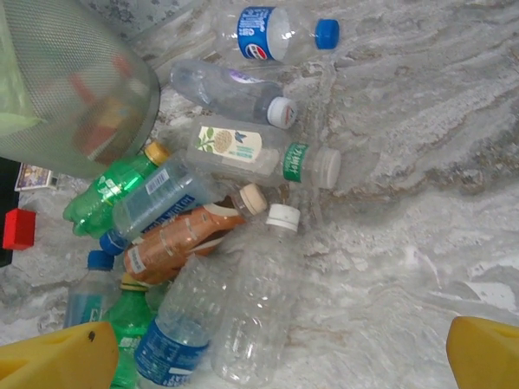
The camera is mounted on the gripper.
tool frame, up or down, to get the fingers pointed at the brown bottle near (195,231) down
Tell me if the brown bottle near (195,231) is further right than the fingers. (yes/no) no
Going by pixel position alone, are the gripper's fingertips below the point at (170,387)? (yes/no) no
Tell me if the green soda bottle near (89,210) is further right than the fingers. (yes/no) no
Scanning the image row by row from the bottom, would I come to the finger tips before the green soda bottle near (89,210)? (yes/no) yes
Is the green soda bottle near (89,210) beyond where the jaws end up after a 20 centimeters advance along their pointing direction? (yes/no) yes
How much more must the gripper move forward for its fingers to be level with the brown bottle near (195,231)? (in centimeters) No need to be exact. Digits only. 24
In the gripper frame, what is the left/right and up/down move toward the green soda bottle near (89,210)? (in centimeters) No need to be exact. left 24, down 11
